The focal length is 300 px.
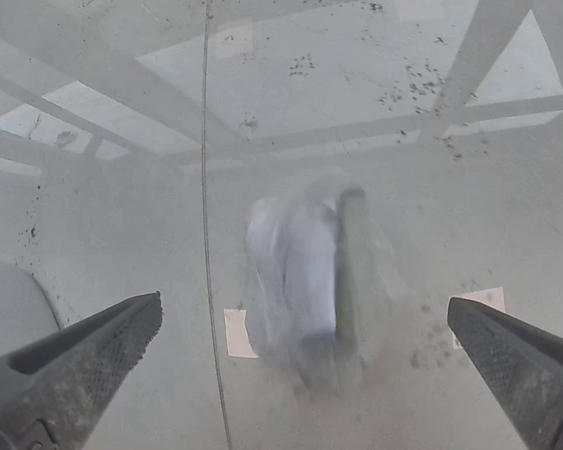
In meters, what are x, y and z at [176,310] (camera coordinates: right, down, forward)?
(-0.076, 0.064, 0.222)

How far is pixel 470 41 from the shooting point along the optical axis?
159 millimetres

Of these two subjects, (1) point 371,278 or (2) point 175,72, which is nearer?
(1) point 371,278

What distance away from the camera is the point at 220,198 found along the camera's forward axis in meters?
0.212

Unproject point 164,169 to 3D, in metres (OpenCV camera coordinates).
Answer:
(-0.091, -0.040, 0.227)

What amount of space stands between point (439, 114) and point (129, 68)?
26.9cm

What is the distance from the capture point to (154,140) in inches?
9.09

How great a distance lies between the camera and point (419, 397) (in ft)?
0.564

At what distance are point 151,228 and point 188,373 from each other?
11.1 centimetres

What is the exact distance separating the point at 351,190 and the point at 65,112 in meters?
0.301

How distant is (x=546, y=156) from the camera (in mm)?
147

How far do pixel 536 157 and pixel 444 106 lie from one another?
0.228 feet

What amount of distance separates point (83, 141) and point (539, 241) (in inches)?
14.73

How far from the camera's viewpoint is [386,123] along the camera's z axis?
0.179 m

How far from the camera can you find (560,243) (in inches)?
5.73

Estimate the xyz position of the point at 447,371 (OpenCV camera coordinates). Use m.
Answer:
(0.098, 0.094, 0.167)

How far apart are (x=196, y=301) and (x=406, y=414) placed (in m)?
0.157

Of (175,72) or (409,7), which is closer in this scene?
(409,7)

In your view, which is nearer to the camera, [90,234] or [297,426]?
[297,426]

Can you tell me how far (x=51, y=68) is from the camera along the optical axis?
0.935 ft

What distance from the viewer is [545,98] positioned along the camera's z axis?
14.5 centimetres
